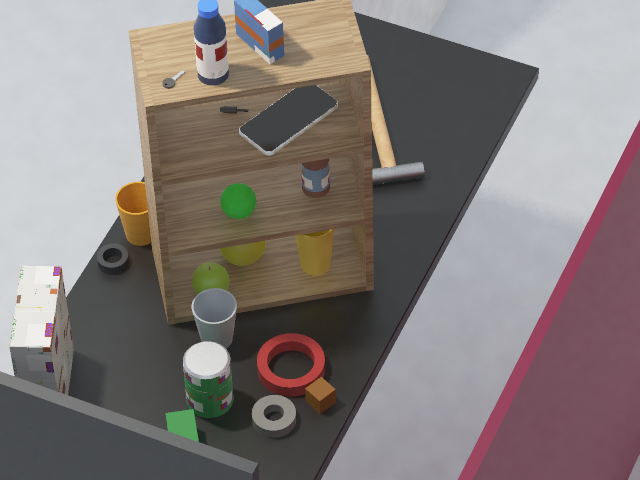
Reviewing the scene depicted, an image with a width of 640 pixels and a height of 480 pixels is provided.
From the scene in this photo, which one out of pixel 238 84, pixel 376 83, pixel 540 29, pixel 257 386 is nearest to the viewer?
pixel 238 84

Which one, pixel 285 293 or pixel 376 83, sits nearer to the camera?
pixel 285 293

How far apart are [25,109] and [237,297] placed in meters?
1.584

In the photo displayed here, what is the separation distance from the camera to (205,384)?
4401 millimetres

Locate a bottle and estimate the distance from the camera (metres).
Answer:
(210, 44), 4.151 metres

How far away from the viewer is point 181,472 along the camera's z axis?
410.7 centimetres

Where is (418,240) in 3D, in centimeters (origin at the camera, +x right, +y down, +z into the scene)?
(16.3, 0.1, 469.7)

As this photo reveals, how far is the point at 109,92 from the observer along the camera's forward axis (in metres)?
6.096

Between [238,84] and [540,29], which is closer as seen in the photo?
[238,84]

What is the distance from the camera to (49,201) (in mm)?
5903

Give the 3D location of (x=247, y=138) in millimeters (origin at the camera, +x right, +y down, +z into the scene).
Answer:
(-112, -156, 4368)

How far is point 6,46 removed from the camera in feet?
20.311

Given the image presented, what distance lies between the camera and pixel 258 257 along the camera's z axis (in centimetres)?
462.8

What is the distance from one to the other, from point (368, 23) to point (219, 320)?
2.362 ft

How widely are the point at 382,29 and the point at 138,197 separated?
59.9 cm

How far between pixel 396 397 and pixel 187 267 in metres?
1.009

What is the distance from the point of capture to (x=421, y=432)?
18.052 ft

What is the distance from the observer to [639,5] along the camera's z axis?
6.225 m

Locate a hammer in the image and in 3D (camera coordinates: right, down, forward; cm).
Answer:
(385,147), at (11.1, -15.6, 479.6)
